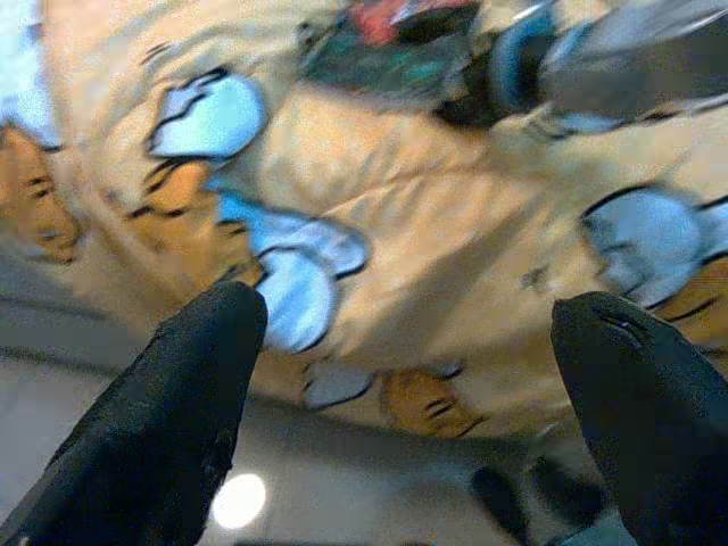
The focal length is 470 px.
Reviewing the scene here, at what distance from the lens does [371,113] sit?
42.7cm

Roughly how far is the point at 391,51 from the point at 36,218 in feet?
1.320

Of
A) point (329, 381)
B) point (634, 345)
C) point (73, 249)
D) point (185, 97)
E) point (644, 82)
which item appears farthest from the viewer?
point (329, 381)

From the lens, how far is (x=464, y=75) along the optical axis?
1.194 feet

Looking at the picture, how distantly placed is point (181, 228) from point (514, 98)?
26.9cm

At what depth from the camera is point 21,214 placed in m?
0.469

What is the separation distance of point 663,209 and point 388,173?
23.6 cm

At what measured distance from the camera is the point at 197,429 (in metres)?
0.069

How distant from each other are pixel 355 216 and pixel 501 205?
12.8 centimetres

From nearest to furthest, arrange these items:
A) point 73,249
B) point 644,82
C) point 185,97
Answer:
point 644,82, point 185,97, point 73,249

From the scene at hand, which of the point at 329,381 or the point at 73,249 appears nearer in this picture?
the point at 73,249

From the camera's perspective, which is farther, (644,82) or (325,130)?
(325,130)

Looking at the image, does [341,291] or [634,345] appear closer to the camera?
[634,345]

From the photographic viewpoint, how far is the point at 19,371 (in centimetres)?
89.8

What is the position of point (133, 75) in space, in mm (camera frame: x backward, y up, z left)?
(-396, 174, 208)

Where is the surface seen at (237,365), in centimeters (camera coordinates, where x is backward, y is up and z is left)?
(-8.3, -1.6, 2.4)

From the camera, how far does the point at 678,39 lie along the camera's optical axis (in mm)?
231

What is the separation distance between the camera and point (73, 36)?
0.428 metres

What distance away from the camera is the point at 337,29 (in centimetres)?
48.6

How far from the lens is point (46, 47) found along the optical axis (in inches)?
17.10

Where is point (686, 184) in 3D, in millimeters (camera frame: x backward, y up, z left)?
(-391, 77, -268)

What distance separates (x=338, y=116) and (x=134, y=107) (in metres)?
0.177

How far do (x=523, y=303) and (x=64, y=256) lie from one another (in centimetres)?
47.6
